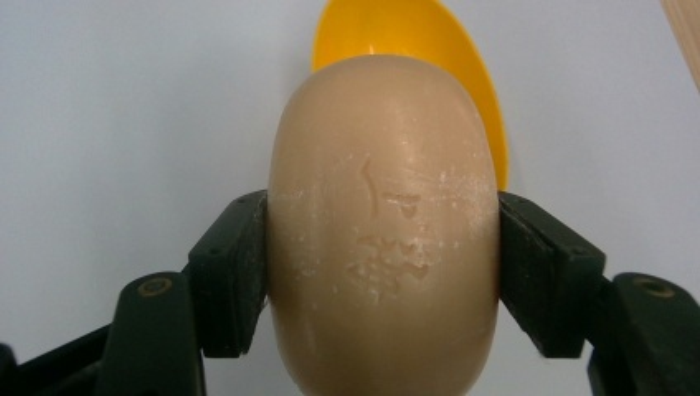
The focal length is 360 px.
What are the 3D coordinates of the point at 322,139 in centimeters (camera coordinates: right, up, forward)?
(-0.6, 1.3, 8.2)

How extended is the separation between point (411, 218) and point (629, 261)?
194 mm

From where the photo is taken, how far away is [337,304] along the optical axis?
76mm

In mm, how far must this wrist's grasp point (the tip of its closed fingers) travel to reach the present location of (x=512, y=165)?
128

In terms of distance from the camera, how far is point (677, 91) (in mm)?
222

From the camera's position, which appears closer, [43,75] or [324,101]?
[324,101]

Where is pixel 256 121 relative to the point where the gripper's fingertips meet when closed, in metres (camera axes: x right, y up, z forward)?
(-0.060, 0.049, 0.085)

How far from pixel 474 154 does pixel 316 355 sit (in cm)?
5.9

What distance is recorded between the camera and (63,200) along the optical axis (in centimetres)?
18.2

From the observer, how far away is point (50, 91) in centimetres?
19.1

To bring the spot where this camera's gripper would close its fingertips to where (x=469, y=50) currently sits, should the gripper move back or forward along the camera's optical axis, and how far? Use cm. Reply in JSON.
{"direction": "forward", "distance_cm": 5.6}

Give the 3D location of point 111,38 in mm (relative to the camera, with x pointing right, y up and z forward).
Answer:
(-133, 89, 199)

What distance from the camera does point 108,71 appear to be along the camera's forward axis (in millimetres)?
196

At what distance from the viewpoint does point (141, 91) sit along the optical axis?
19.5 cm

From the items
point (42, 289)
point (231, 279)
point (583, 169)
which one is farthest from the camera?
point (583, 169)

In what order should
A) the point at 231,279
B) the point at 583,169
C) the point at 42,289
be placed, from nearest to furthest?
the point at 231,279 → the point at 42,289 → the point at 583,169

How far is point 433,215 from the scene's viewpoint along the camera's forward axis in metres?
0.077

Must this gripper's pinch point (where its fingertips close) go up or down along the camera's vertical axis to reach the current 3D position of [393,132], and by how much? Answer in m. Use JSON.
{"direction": "up", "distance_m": 0.021}

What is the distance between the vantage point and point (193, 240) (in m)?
0.184

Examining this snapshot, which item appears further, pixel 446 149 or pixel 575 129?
pixel 575 129

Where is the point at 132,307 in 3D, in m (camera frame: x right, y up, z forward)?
(-0.037, -0.019, 0.061)

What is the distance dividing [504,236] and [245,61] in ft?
0.570

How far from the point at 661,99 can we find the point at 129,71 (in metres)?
0.315

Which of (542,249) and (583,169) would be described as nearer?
(542,249)

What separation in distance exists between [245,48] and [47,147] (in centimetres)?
11.6

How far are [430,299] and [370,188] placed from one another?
2.6 centimetres

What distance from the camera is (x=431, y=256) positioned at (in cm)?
7.6
